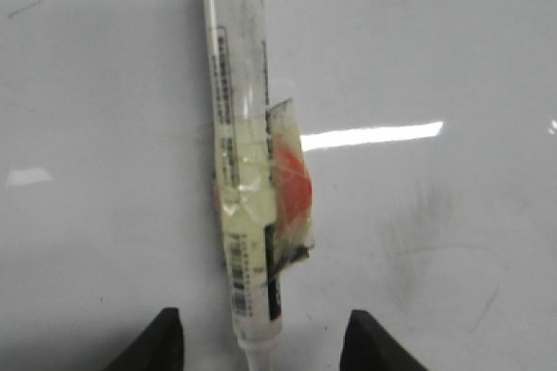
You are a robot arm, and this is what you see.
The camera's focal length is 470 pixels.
Query: How much do the fingers need to go left or right to get in line with the marker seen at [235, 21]? Measure in mm.
Result: left by 6 millimetres
Query: How deep is the marker relative to the fingertips, in the gripper's pointing direction? Measure in mm.
Result: about 24 millimetres
Query: Relative to the claw's center line in the wrist camera, how far up or down is the marker? Measure in mm.
Result: up by 74 millimetres
